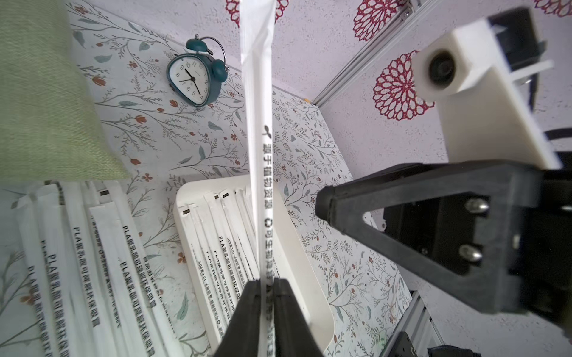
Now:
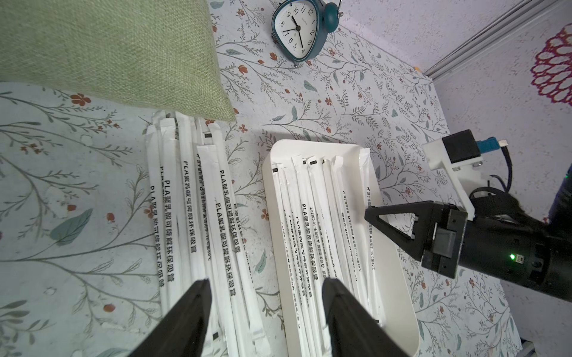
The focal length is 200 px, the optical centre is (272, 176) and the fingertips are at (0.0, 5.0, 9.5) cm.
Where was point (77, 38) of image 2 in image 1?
out of view
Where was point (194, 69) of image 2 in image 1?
[70, 139]
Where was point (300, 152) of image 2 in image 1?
[210, 189]
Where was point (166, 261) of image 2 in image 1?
[58, 349]
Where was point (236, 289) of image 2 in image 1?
[156, 347]
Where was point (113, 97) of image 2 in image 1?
out of view
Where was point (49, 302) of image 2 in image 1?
out of view
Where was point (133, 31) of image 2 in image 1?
out of view
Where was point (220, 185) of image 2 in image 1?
[124, 242]
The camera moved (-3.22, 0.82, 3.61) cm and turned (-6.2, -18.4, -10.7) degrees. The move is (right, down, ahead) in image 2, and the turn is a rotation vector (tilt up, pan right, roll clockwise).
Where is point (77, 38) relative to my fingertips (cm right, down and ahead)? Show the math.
In image 1: out of view, so can't triangulate
Estimated depth: about 12.6 cm
Right of the camera: about -12.3 cm
Down from the camera: about -8.2 cm
Offset = (right, down, depth) - fingertips = (-12.3, -8.2, 12.6) - (0.0, 5.0, 9.5) = (-12.3, -13.2, 3.1) cm
Is that point where the fingertips would close? no
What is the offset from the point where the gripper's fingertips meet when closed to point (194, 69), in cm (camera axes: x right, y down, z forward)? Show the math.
In image 1: (70, 139)
Lens distortion: small, but non-square pixels can throw off triangulation
Estimated depth: about 15.9 cm
Right of the camera: about -6.1 cm
Down from the camera: about -8.0 cm
Offset = (right, down, depth) - fingertips = (-6.1, -8.0, 15.9) - (0.0, 5.0, 9.5) = (-6.1, -13.0, 6.4) cm
Is that point where the fingertips would close? no
